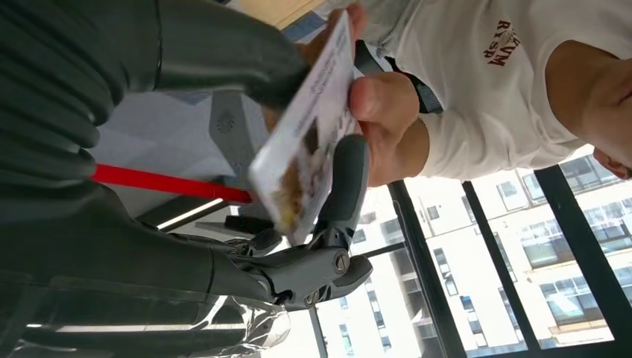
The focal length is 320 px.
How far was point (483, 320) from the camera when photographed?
299.4cm

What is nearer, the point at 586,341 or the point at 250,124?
the point at 250,124

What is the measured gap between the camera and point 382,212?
3.579m

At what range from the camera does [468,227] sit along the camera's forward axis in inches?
126.63

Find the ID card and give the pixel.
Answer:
(305,142)

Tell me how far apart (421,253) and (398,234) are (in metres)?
0.307

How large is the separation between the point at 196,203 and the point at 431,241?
2.515 metres

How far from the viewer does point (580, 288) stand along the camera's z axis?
271.4 cm

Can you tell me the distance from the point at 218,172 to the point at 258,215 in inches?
85.08

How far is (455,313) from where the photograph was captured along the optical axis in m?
3.109

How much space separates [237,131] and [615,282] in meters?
3.176

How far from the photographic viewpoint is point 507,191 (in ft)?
10.283

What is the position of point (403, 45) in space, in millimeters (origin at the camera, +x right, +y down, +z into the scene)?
(220, -341, 791)

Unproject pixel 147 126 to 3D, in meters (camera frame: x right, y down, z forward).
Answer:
(-1.102, -0.374, 2.097)

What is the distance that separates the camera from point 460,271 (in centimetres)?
317.0

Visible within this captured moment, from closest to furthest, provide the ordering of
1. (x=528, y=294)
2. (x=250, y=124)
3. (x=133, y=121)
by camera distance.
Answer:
(x=250, y=124) < (x=133, y=121) < (x=528, y=294)

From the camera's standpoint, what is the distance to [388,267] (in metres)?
3.481

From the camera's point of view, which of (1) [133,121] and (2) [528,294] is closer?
(1) [133,121]
